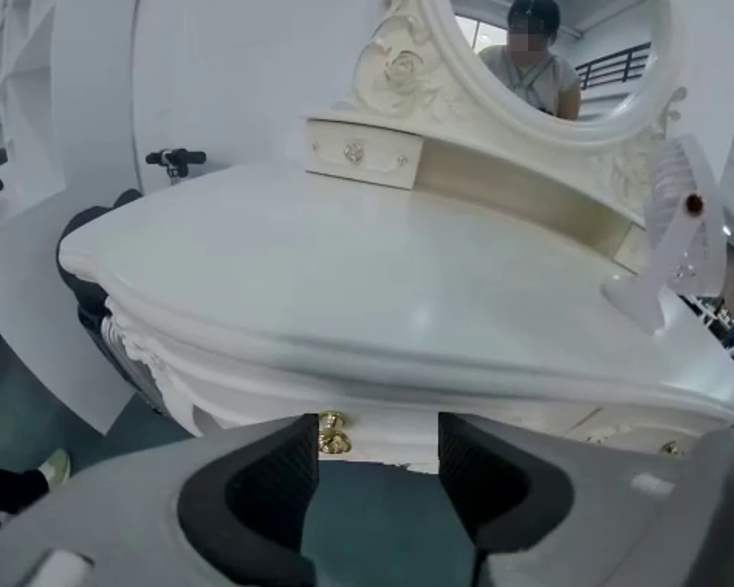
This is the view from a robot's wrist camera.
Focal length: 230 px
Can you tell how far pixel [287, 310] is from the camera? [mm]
approximately 113mm

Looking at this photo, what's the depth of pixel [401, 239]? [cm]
approximately 19.1cm

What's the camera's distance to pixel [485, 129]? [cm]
approximately 32.5cm

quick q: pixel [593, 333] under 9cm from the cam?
no

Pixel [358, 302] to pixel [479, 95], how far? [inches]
approximately 16.6in

